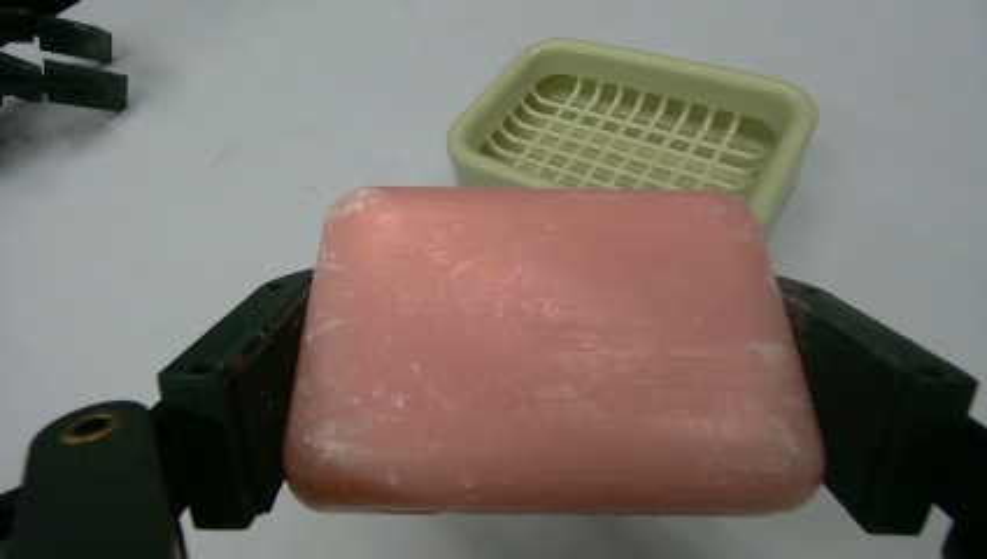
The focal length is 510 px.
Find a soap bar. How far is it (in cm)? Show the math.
Location: (550, 369)
Endpoints: (302, 348), (795, 352)
Span in the image = √((795 - 302)² + (352 - 348)²) = 493 px
Actual span ≈ 7.3 cm
Depth = focal length · actual span / span in the image = 510 · 7.3 / 493 = 7.6 cm
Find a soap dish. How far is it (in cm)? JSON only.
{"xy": [594, 117], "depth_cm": 21.5}
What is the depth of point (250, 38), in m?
0.354
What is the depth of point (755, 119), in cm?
19.0
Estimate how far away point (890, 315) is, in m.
0.160
